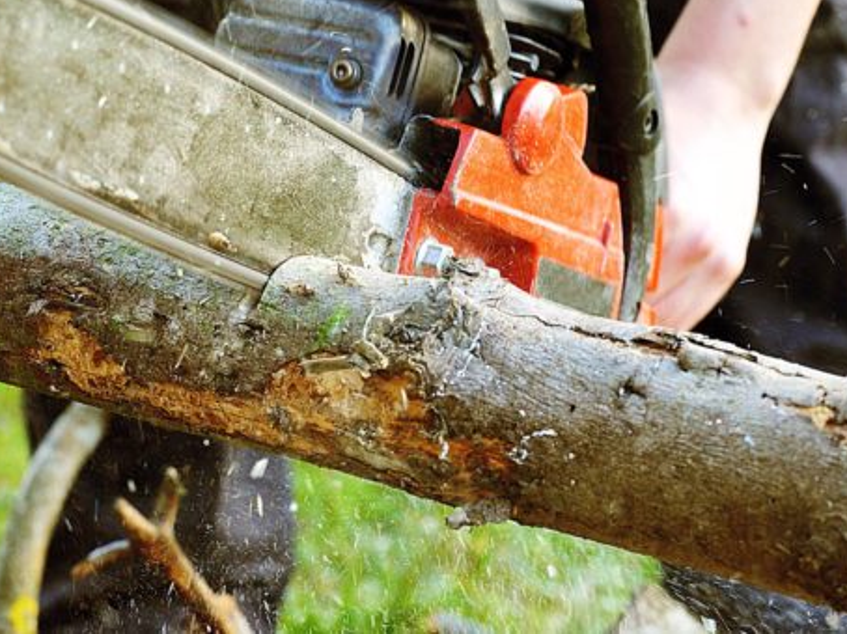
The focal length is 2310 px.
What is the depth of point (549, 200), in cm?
114.2
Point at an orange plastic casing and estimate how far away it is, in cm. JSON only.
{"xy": [528, 204], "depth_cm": 112.4}
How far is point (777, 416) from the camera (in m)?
0.91
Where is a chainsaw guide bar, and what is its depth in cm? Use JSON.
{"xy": [107, 109], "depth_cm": 95.6}
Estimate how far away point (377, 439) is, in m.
0.97
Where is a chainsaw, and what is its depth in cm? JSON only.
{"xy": [310, 28], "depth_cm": 110.1}
